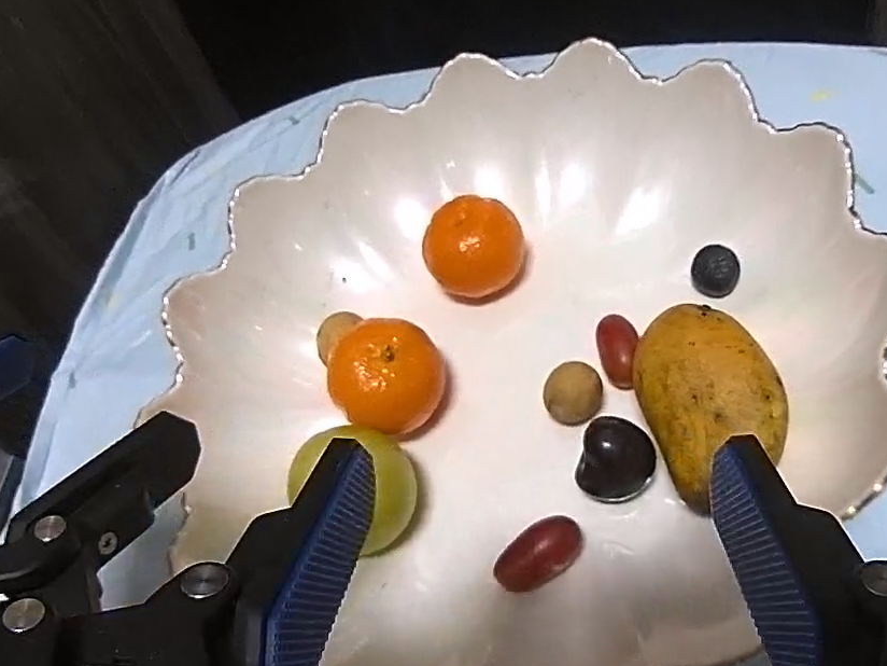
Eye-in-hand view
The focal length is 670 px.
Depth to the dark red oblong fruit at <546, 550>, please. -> Maybe 20.7 cm.
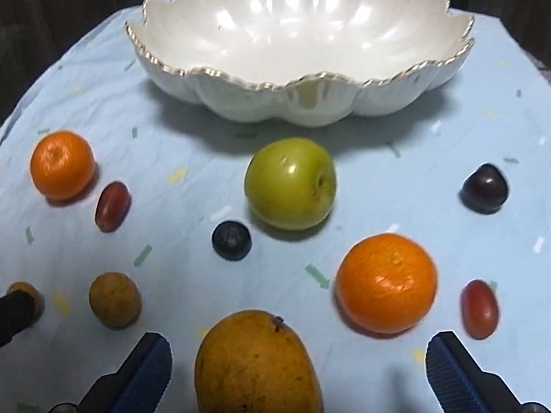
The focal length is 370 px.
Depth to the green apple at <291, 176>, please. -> Maybe 17.4 cm.
